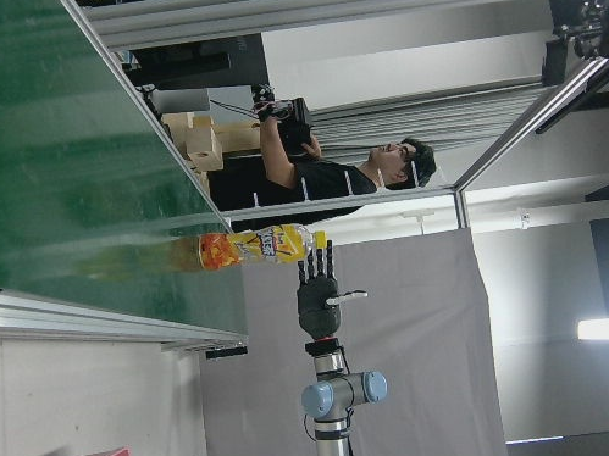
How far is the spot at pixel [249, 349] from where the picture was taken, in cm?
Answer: approx. 180.5 centimetres
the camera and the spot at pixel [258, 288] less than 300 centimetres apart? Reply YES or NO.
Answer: YES
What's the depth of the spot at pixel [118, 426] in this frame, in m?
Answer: approx. 1.020 metres
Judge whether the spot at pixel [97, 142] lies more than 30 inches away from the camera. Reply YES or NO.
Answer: NO
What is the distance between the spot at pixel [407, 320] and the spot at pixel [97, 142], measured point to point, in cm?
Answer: approx. 146.8 centimetres
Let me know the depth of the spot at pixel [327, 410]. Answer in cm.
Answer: approx. 126.1 centimetres
